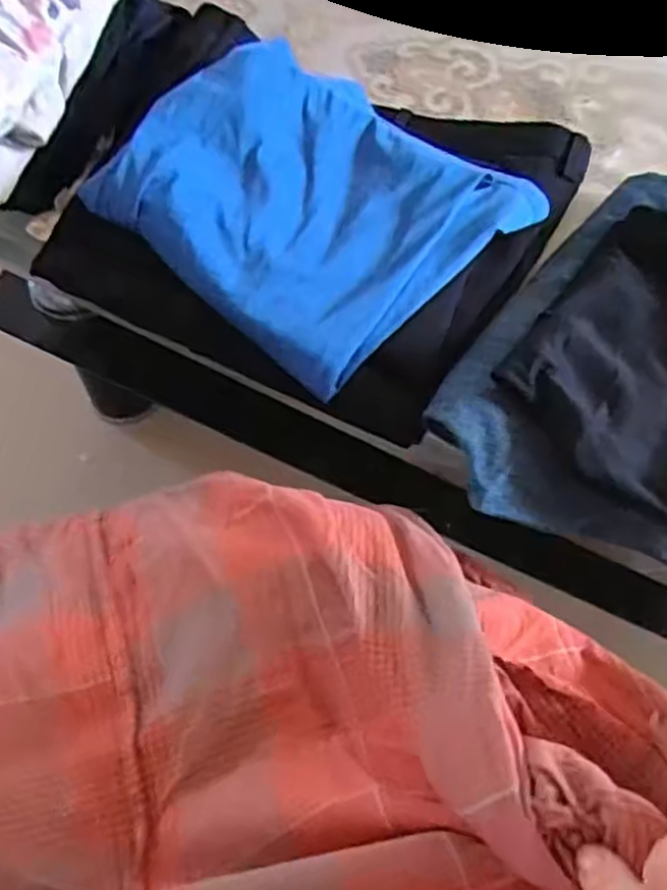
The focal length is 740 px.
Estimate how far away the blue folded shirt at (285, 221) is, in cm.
58.8
